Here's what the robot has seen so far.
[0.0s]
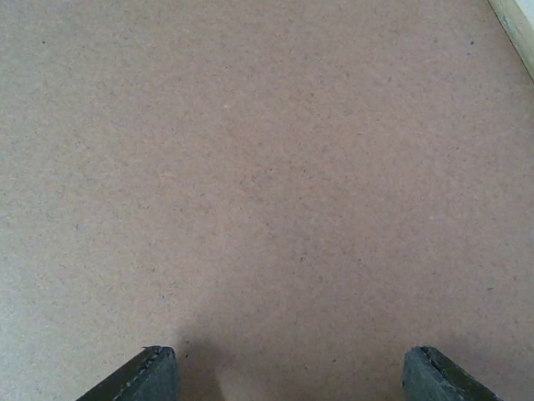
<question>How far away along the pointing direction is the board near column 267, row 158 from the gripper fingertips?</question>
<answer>3.8 cm</answer>
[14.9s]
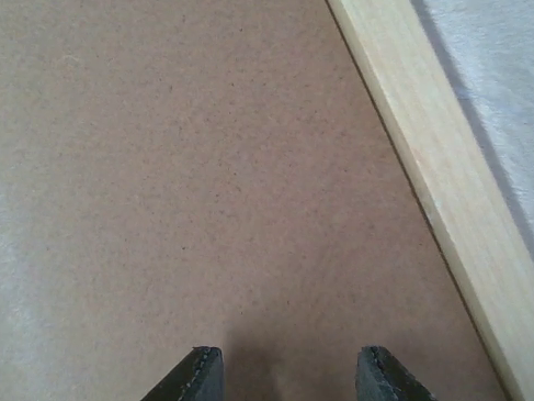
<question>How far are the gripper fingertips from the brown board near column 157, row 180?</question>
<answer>5.6 cm</answer>
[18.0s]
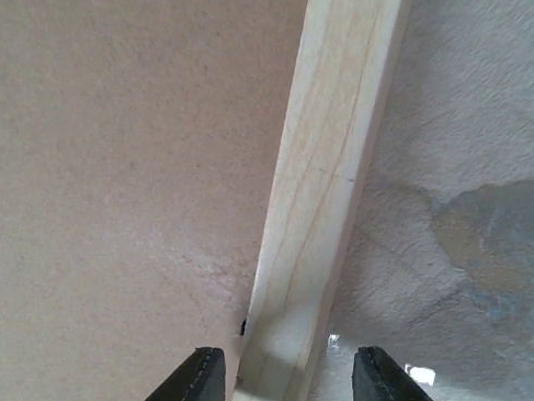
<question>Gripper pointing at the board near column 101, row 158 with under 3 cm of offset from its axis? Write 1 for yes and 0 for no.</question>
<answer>0</answer>
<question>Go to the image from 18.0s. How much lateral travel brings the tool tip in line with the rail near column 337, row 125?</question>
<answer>0.8 cm right</answer>
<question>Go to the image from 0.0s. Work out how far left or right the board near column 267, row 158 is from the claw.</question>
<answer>0.7 cm left</answer>
